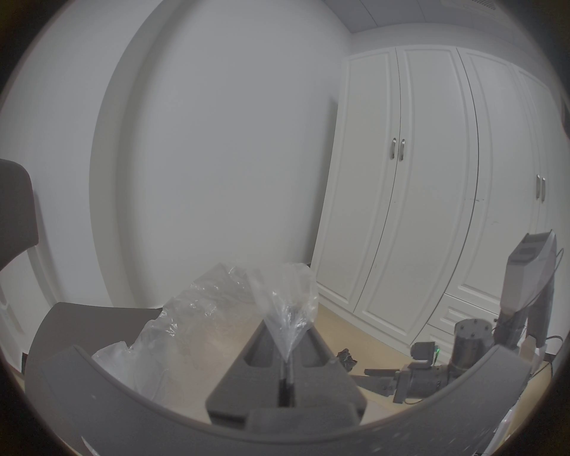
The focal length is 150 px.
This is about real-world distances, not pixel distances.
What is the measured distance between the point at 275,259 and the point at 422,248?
90.6cm

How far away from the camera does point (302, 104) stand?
2.760ft

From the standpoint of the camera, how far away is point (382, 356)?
1.950ft

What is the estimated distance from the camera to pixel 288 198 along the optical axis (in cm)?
102.1

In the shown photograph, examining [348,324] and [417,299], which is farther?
[348,324]

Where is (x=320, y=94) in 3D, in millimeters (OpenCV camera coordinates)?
(266, -1000, 904)

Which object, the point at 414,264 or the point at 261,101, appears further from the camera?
the point at 261,101

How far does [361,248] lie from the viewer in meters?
0.796

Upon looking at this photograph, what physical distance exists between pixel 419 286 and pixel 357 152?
0.779 metres

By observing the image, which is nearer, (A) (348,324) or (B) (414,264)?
(B) (414,264)

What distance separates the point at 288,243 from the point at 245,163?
657 mm

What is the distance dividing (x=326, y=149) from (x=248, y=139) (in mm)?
688

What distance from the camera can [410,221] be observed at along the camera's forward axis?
602mm

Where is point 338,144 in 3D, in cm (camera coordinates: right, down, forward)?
(33.2, -51.6, 84.2)

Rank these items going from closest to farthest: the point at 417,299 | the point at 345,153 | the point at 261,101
the point at 417,299
the point at 261,101
the point at 345,153

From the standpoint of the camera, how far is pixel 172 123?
45.8 centimetres

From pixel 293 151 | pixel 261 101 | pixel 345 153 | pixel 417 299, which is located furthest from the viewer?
pixel 293 151

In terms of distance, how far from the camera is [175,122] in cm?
46.7

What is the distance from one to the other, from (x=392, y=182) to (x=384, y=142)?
21.6cm

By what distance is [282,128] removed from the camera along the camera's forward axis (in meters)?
0.817

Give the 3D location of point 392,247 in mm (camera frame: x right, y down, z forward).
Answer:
(540, 97, 676)

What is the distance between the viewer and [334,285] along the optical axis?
936mm

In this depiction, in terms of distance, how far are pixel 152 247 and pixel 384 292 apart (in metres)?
1.166
